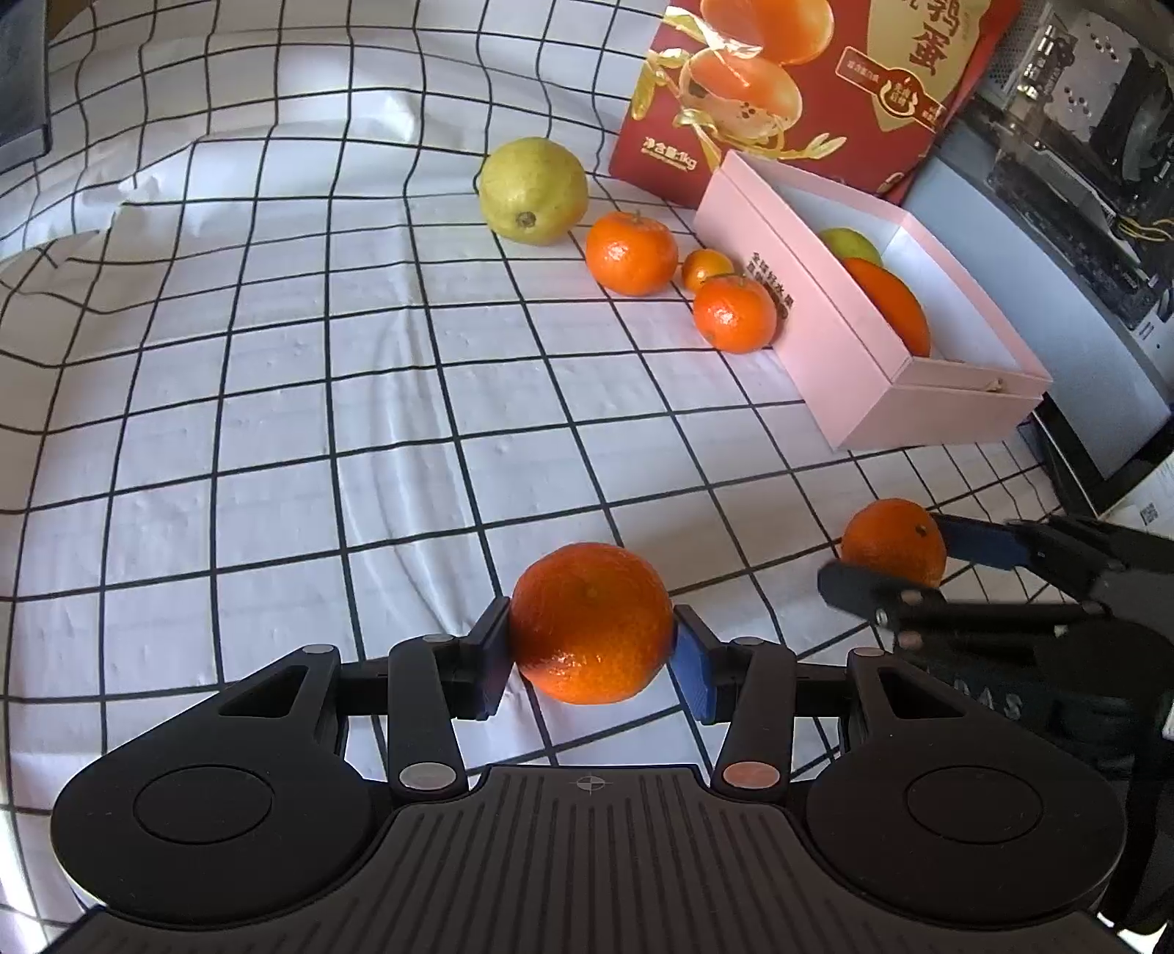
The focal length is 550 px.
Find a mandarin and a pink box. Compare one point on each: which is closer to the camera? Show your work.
Mandarin: pixel (588, 610), depth ≈ 12.6 cm
Pink box: pixel (870, 395), depth ≈ 22.6 cm
Compare the depths: 12.6 < 22.6
Answer: mandarin
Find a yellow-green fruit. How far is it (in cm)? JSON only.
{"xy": [532, 187], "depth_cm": 24.3}
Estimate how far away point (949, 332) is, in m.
0.350
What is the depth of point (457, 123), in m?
0.281
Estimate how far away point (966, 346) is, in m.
0.336
